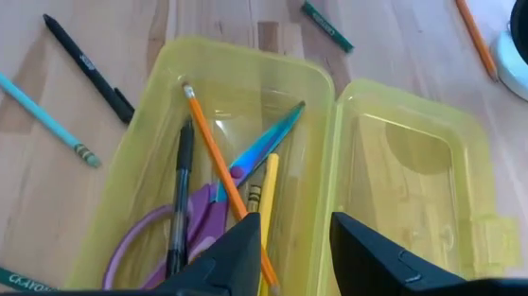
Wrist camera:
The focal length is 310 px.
**Question:** Placing cropped thumbnails of the yellow pencil at (263, 204) and the black pen at (183, 193) side by side in their original left-to-right order, which would be at the left end, the black pen at (183, 193) or the yellow pencil at (263, 204)?
a) the yellow pencil b) the black pen
**Answer:** b

**Question:** In a mirrored copy of this image, which would be further left, the black pen at (183, 193) or the yellow pencil at (263, 204)?
a) the black pen b) the yellow pencil
**Answer:** b

